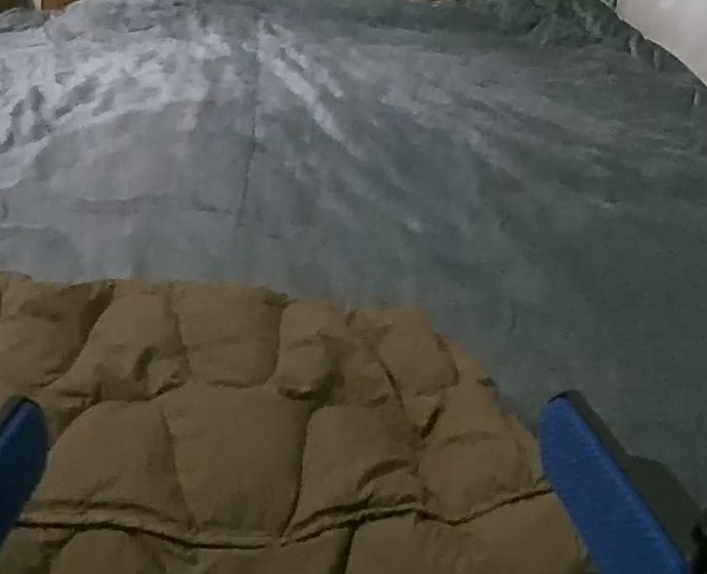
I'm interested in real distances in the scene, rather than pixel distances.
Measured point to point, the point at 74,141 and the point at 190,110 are 20.6 centimetres apart.
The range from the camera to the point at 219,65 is 113.0 centimetres.
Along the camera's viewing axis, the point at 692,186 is 75.8 centimetres out.
